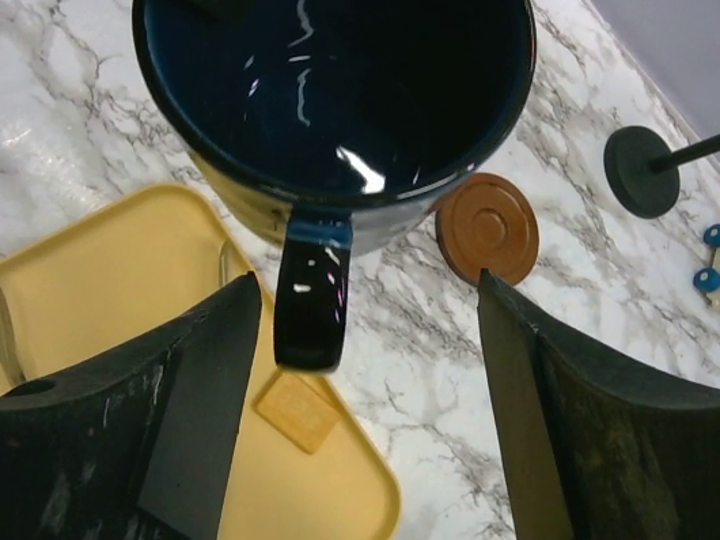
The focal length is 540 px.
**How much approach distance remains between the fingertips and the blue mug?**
Around 6.4cm

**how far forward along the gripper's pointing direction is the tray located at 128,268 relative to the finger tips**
Around 12.6cm

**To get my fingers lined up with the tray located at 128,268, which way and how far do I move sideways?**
17.1cm left

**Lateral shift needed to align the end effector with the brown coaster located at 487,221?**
9.9cm right

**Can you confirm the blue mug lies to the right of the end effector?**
No

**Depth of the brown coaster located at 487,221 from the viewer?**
Around 49.9cm

